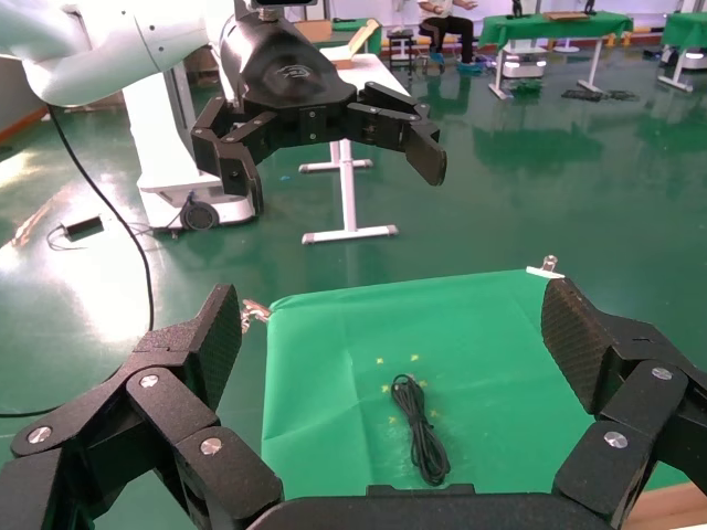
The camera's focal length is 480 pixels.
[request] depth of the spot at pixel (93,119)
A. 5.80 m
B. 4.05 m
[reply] B
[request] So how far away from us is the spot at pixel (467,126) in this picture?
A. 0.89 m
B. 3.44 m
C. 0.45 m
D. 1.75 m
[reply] B
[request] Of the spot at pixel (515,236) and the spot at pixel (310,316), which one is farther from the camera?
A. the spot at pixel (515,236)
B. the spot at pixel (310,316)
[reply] A
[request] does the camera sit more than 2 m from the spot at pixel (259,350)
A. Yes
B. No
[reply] B
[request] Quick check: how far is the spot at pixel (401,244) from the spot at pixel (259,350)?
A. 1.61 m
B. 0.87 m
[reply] B
